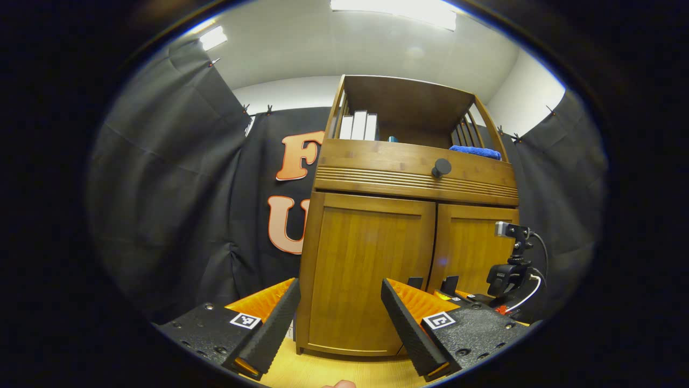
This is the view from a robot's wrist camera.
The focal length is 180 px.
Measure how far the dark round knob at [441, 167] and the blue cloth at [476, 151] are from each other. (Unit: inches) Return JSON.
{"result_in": 8.1}
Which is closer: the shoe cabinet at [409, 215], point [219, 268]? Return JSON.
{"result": "shoe cabinet at [409, 215]"}
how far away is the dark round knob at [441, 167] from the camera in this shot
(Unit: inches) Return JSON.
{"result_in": 12.6}
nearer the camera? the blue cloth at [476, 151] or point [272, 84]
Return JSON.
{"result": "blue cloth at [476, 151]"}
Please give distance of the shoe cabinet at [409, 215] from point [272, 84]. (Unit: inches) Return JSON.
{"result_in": 87.2}
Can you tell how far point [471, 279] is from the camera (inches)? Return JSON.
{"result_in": 11.6}
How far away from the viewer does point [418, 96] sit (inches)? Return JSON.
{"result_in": 22.8}
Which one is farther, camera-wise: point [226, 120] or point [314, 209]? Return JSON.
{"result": "point [226, 120]"}
